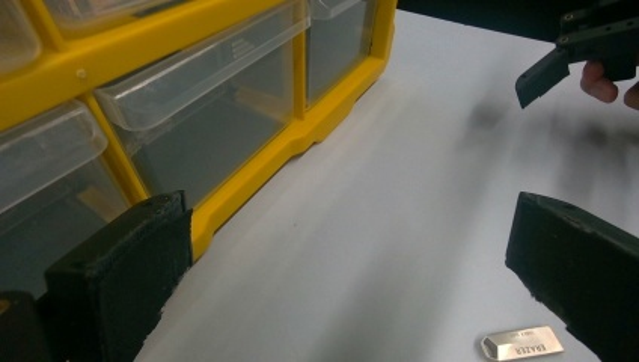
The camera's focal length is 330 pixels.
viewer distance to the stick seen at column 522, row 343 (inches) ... 6.2
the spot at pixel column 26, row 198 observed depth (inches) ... 3.9
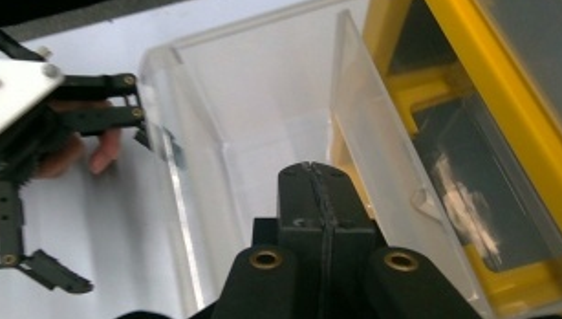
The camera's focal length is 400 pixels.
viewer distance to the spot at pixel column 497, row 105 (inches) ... 4.6
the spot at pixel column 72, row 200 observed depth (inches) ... 13.0
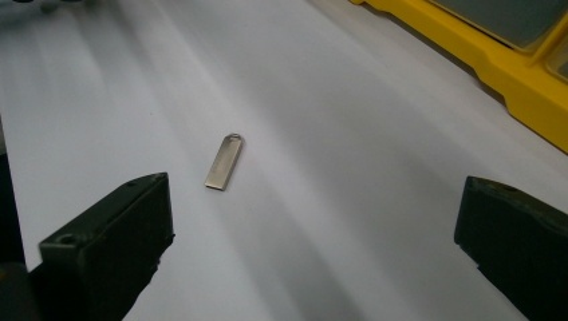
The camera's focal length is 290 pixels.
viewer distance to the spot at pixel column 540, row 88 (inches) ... 6.0
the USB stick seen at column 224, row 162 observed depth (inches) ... 7.2
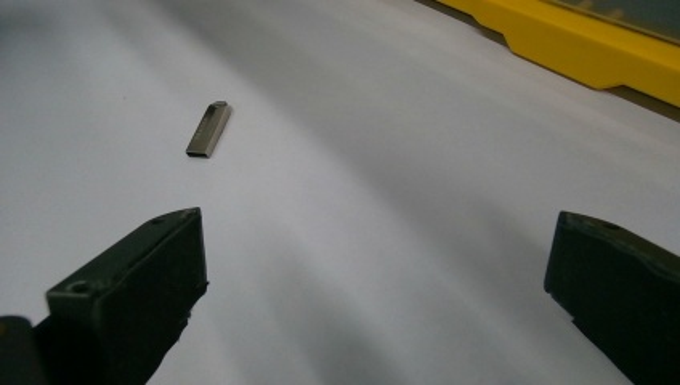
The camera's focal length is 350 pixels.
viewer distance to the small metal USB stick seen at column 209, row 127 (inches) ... 7.4
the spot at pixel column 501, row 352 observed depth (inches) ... 4.6
